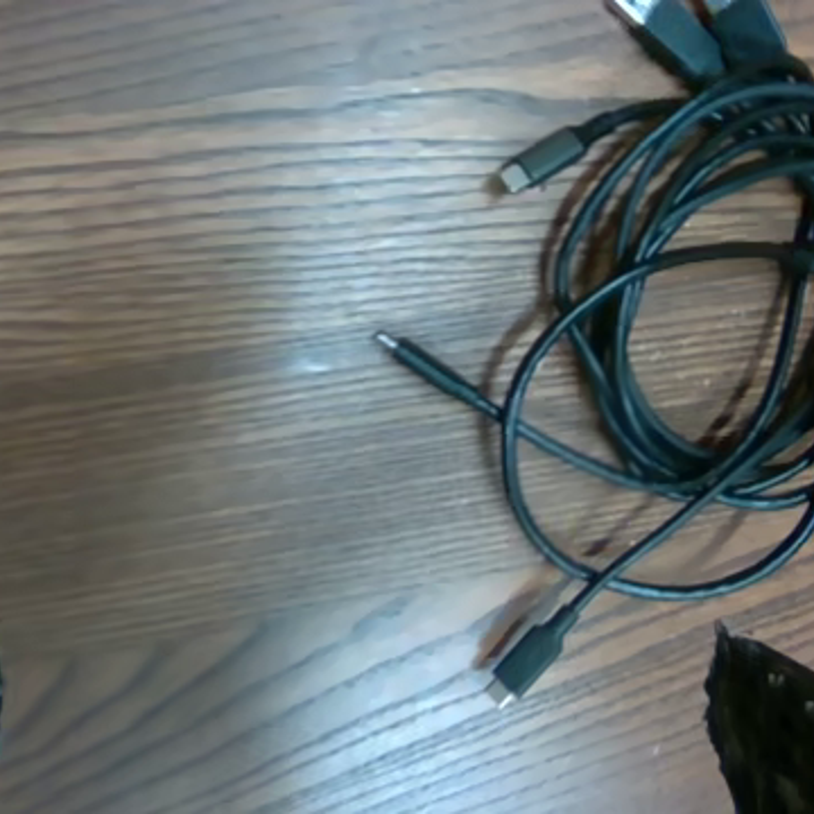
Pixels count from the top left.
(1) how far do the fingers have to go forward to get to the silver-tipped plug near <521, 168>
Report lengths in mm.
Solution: 162 mm.
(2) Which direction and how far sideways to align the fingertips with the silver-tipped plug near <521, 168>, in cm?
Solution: For the silver-tipped plug near <521, 168>: 4.7 cm to the right.
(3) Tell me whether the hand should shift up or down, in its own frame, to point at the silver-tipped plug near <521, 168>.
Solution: To aim directly at the silver-tipped plug near <521, 168>, the end effector must shift, in its own frame, up.
